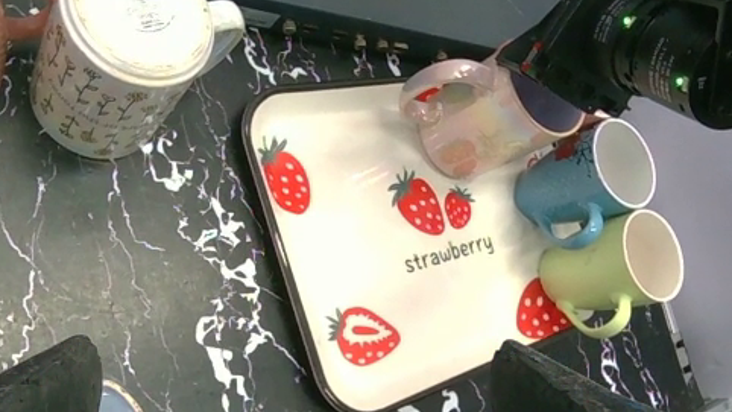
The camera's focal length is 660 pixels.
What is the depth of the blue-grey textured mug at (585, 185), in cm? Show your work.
True size ≈ 11.7 cm
Opposite edges: (533, 222), (645, 144)
Size in the image = √((645 - 533)² + (222 - 144)²) = 136 px
Distance = focal length · true size / size in the image = 660 · 11.7 / 136 = 56.8 cm
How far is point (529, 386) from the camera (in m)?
0.12
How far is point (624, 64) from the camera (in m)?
0.36
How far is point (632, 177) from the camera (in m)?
0.58
